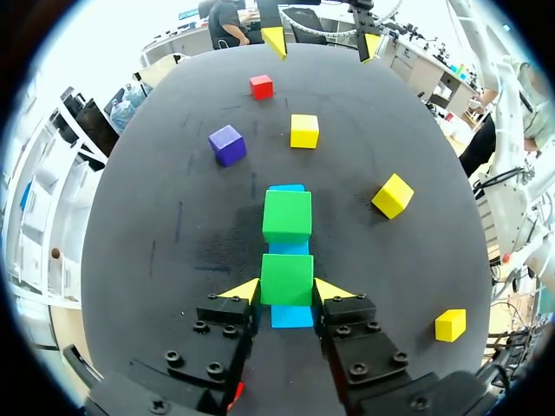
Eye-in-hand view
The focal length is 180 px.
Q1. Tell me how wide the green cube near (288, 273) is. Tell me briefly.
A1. In reality, the green cube near (288, 273) is 0.029 m wide.

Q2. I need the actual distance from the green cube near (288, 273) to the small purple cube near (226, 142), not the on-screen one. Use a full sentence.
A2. The small purple cube near (226, 142) lies at a distance from the green cube near (288, 273) of about 0.147 m.

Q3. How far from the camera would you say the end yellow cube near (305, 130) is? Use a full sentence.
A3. The distance from the camera to the end yellow cube near (305, 130) is 0.184 m.

